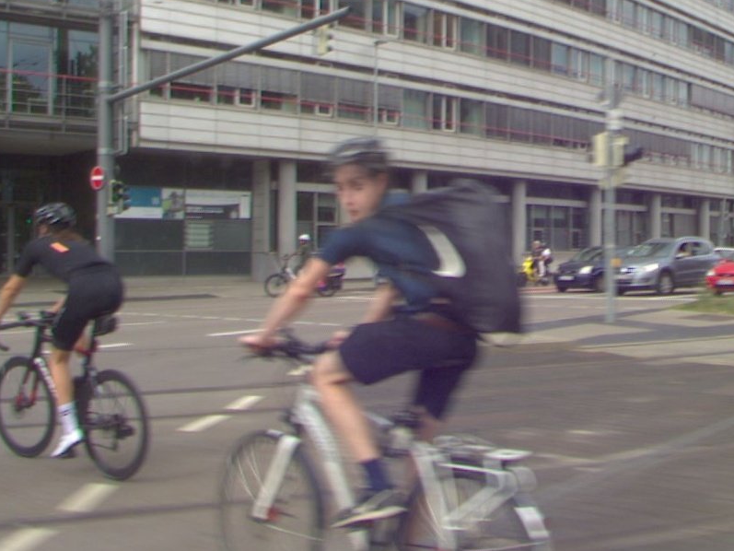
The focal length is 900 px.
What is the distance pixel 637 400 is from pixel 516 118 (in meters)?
31.7

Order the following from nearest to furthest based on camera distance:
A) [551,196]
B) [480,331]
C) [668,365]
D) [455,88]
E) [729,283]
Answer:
[480,331]
[668,365]
[729,283]
[455,88]
[551,196]

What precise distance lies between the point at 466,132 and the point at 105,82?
54.3ft

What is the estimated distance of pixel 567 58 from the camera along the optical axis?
41.6m

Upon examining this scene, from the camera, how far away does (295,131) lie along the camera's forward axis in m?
32.4

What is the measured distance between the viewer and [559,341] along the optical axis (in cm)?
310

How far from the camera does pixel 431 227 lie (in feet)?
10.8

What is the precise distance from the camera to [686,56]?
48.8 metres

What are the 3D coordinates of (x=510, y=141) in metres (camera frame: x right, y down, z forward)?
(6.35, -5.63, 39.05)

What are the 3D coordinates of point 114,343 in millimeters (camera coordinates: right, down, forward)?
(-1536, 398, 6032)

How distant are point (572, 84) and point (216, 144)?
1861cm

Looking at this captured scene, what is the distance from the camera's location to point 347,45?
33.5 meters

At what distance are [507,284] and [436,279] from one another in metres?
0.32

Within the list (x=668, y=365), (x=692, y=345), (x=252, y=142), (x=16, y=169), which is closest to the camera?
(x=668, y=365)

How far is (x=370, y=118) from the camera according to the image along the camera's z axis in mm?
34328

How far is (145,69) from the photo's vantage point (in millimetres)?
29880

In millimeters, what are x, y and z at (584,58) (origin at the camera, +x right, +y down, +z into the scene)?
(10634, -10217, 42898)

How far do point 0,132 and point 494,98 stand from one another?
1883cm

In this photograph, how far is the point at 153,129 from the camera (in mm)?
29840

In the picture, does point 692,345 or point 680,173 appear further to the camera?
point 680,173

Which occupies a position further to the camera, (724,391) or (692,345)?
(692,345)

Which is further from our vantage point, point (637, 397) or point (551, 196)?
point (551, 196)

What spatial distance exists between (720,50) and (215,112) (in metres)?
34.9
